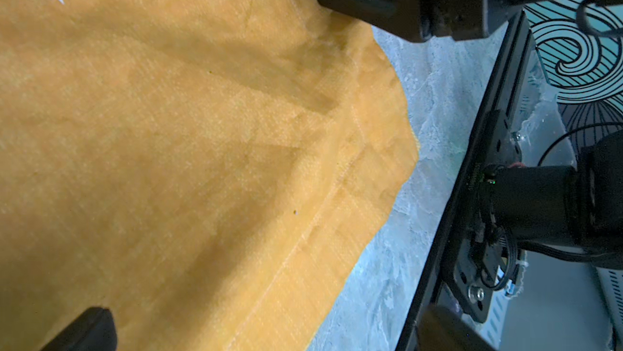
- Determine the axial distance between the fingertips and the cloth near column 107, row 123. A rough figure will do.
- ~5 centimeters.
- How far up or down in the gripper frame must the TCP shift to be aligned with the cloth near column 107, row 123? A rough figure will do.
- 3 centimeters up.
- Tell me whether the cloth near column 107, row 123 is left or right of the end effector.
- Left.
